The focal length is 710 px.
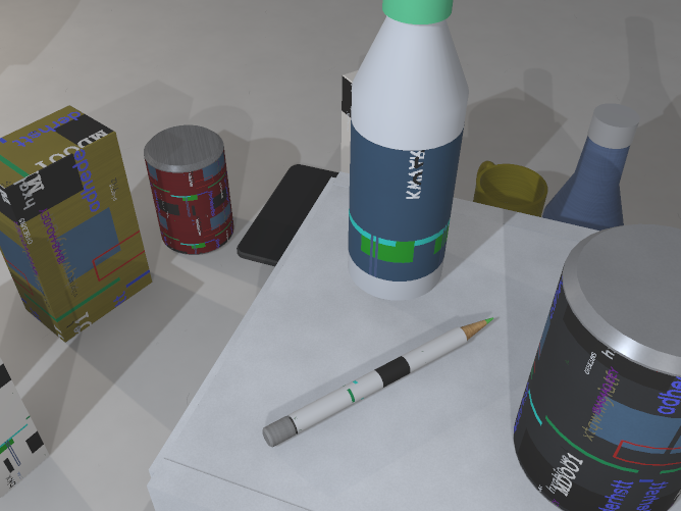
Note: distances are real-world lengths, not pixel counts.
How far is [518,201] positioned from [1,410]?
0.492 m

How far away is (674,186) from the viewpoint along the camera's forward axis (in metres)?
0.800

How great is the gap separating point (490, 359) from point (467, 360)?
0.48 inches

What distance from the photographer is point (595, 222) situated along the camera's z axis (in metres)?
0.513

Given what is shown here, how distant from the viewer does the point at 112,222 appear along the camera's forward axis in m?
0.606

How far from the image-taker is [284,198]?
2.509 ft

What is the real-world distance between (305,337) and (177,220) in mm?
340

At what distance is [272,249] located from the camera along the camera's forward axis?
0.706 meters

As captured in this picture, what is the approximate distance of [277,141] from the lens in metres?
0.857

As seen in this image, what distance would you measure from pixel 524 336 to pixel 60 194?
37.0 cm

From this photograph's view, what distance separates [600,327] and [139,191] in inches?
25.02

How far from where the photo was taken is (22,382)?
59.6 cm

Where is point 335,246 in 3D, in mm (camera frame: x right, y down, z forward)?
(-3, -6, 425)

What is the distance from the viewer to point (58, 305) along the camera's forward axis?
23.64 inches

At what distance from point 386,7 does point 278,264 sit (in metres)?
0.168

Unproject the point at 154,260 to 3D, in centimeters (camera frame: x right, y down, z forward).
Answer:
(-18.5, 0.5, 70.5)

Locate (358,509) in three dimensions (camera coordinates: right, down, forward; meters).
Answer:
(0.008, 0.109, 0.305)

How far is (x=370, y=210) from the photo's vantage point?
357mm
